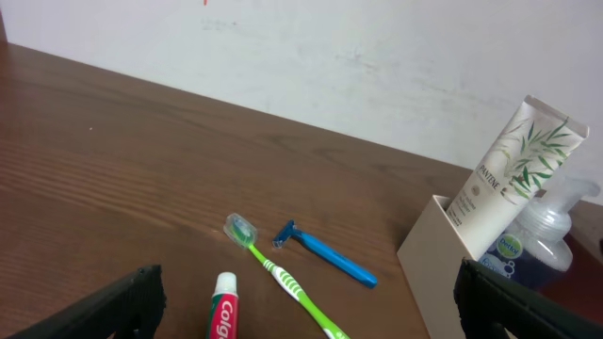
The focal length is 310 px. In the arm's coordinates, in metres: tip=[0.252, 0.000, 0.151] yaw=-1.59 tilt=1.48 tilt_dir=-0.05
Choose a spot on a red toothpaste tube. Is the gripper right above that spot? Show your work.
Red toothpaste tube: pixel (224, 299)
Where the gripper would land: below the picture
Offset right in the picture ≈ -0.021 m
Offset up in the picture ≈ 0.087 m
Picture right, in the arm's axes = (cos(yaw), sin(yaw)) = (cos(-1.59), sin(-1.59)) = (-0.019, -1.000)
Picture up, in the arm's axes = (-sin(yaw), cos(yaw)) = (1.000, -0.019)
Move = offset right × picture right + offset up × picture up = -0.021 × (-0.019, -1.000) + 0.087 × (1.000, -0.019) = (0.087, 0.019) m
Goal = tip + move = (0.252, 0.000) + (0.087, 0.019) = (0.339, 0.019) m
Length of the move = √(0.087² + 0.019²) = 0.089 m
Lined up (within 0.02 m)? 0.089 ≥ 0.02, so no
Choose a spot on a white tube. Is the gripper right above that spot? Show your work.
White tube: pixel (541, 136)
Where the gripper would land: below the picture
Offset right in the picture ≈ 0.182 m
Offset up in the picture ≈ 0.152 m
Picture right, in the arm's axes = (cos(yaw), sin(yaw)) = (cos(-1.59), sin(-1.59)) = (-0.019, -1.000)
Picture up, in the arm's axes = (-sin(yaw), cos(yaw)) = (1.000, -0.019)
Move = offset right × picture right + offset up × picture up = 0.182 × (-0.019, -1.000) + 0.152 × (1.000, -0.019) = (0.149, -0.185) m
Goal = tip + move = (0.252, 0.000) + (0.149, -0.185) = (0.401, -0.185) m
Length of the move = √(0.149² + (-0.185)²) = 0.238 m
Lined up (within 0.02 m)? 0.238 ≥ 0.02, so no
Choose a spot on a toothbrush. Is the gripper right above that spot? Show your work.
Toothbrush: pixel (239, 230)
Where the gripper would land: below the picture
Offset right in the picture ≈ -0.023 m
Offset up in the picture ≈ 0.173 m
Picture right, in the arm's axes = (cos(yaw), sin(yaw)) = (cos(-1.59), sin(-1.59)) = (-0.019, -1.000)
Picture up, in the arm's axes = (-sin(yaw), cos(yaw)) = (1.000, -0.019)
Move = offset right × picture right + offset up × picture up = -0.023 × (-0.019, -1.000) + 0.173 × (1.000, -0.019) = (0.173, 0.020) m
Goal = tip + move = (0.252, 0.000) + (0.173, 0.020) = (0.425, 0.020) m
Length of the move = √(0.173² + 0.020²) = 0.174 m
Lined up (within 0.02 m)? 0.174 ≥ 0.02, so no
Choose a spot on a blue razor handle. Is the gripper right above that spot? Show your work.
Blue razor handle: pixel (325, 252)
Where the gripper would land: below the picture
Offset right in the picture ≈ 0.069 m
Offset up in the picture ≈ 0.166 m
Picture right, in the arm's axes = (cos(yaw), sin(yaw)) = (cos(-1.59), sin(-1.59)) = (-0.019, -1.000)
Picture up, in the arm's axes = (-sin(yaw), cos(yaw)) = (1.000, -0.019)
Move = offset right × picture right + offset up × picture up = 0.069 × (-0.019, -1.000) + 0.166 × (1.000, -0.019) = (0.165, -0.072) m
Goal = tip + move = (0.252, 0.000) + (0.165, -0.072) = (0.417, -0.072) m
Length of the move = √(0.165² + (-0.072)²) = 0.180 m
Lined up (within 0.02 m)? 0.180 ≥ 0.02, so no
